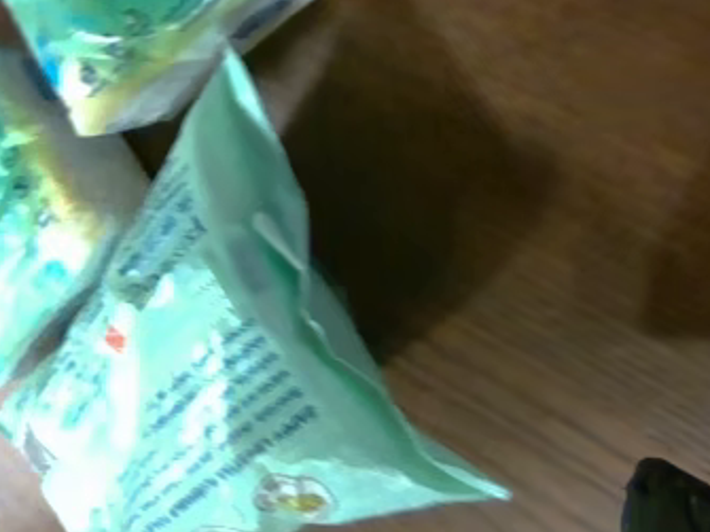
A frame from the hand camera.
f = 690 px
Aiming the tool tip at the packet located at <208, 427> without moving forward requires 0.014m to the left and 0.001m up.
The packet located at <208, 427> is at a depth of 0.106m.
